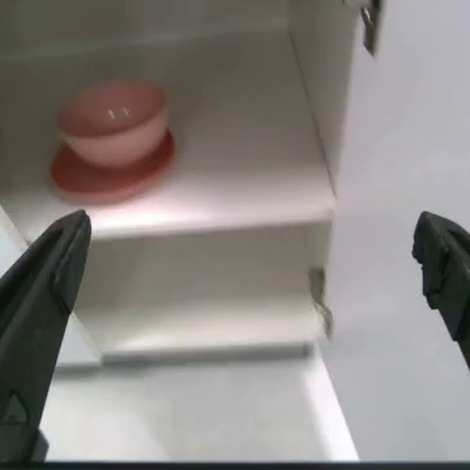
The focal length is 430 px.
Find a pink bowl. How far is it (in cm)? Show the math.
Pixel: (115, 116)
Edge pixels: (58, 124), (167, 124)
Size in pixels = 167 − 58 = 109 px
Real size ≈ 13.8 cm
Depth = focal length × real size / size in pixels = 430 × 13.8 / 109 = 54.4 cm
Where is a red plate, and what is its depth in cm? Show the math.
Pixel: (86, 183)
Edge pixels: (52, 178), (170, 164)
Size in pixels = √((170 − 52)² + (178 − 164)²) = 119 px
Real size ≈ 14.3 cm
Depth = focal length × real size / size in pixels = 430 × 14.3 / 119 = 51.7 cm
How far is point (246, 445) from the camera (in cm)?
66.4
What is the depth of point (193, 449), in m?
0.670
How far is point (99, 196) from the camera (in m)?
0.487
